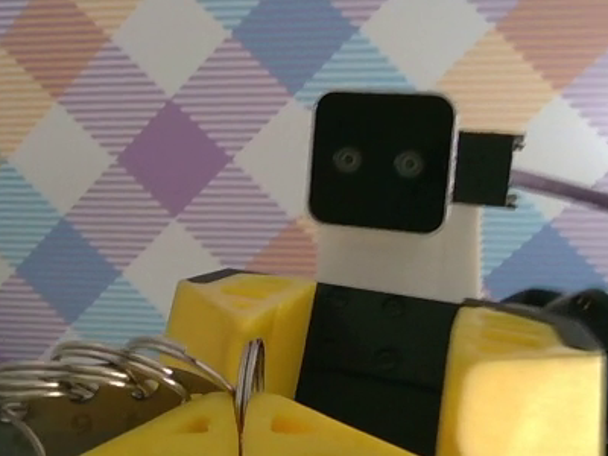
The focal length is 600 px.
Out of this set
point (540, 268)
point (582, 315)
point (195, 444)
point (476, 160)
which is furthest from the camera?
point (540, 268)

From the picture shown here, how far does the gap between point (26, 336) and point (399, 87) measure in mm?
487

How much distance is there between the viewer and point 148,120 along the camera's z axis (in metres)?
0.601

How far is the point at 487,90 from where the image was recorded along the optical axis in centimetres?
58.4

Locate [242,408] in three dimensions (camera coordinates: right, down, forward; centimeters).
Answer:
(-0.9, 2.5, 8.5)

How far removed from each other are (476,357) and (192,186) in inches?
21.37

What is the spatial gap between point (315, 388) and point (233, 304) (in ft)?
0.232

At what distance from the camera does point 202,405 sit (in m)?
0.085

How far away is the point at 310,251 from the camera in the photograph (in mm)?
624

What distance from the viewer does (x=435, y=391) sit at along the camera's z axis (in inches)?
6.54

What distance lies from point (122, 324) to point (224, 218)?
16.8cm

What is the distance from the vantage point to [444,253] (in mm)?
183

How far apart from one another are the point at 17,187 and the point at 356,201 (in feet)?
1.787

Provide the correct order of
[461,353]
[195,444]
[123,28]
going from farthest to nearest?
[123,28], [461,353], [195,444]

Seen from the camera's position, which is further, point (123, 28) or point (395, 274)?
point (123, 28)

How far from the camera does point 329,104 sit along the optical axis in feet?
0.602

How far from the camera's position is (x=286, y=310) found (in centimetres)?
13.1

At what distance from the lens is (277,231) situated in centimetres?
62.1

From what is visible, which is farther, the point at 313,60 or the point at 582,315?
the point at 313,60

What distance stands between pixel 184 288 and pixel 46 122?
1.821 ft

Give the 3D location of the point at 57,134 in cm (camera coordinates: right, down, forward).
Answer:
(-26.2, -9.9, 60.5)

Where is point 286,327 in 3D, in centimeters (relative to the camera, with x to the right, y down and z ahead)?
(-0.4, 2.2, 13.4)

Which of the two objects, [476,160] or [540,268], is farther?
[540,268]
